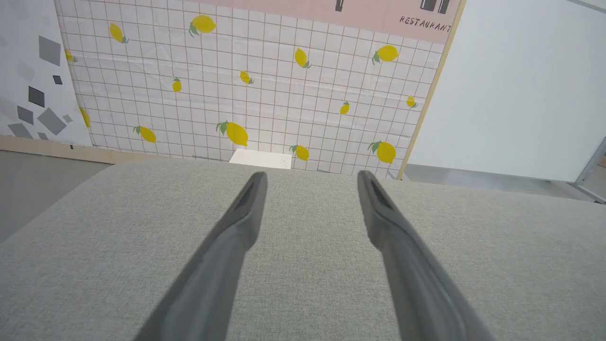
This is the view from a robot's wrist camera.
### 10 centimeters — is the spot at 92,255 closer than that to the camera?
nope

### 200 centimeters — is the white box at pixel 262,158 closer than that to the camera?
yep

### 200 centimeters — is the lemon-print wall panel at pixel 265,94 closer than that to the camera?
yep

### 80 centimeters — is the spot at 188,187 closer than that to the camera?
yep

### 70 centimeters — is the spot at 465,139 closer than that to the camera?
nope

### 60 centimeters — is the spot at 93,198 closer than that to the camera?
yep

### In this picture, how far from the camera is the spot at 469,174?
The depth is 119.5 centimeters.

